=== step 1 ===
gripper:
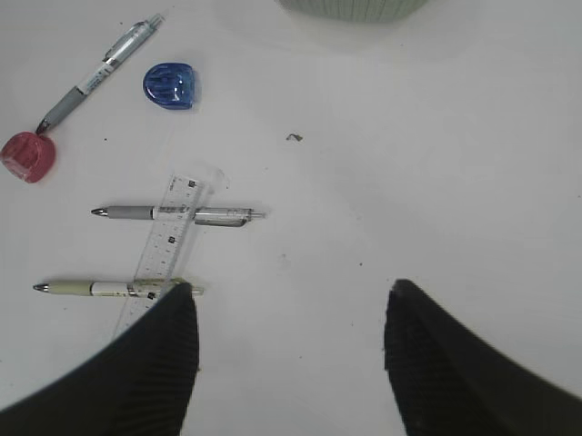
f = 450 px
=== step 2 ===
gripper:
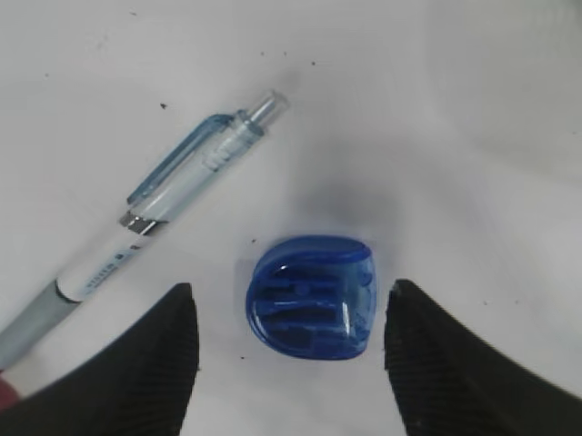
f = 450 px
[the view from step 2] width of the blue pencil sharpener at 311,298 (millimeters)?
41 mm

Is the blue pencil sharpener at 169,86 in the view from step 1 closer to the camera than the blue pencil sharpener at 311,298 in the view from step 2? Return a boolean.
false

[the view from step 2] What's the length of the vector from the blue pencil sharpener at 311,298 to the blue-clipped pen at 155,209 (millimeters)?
57 mm

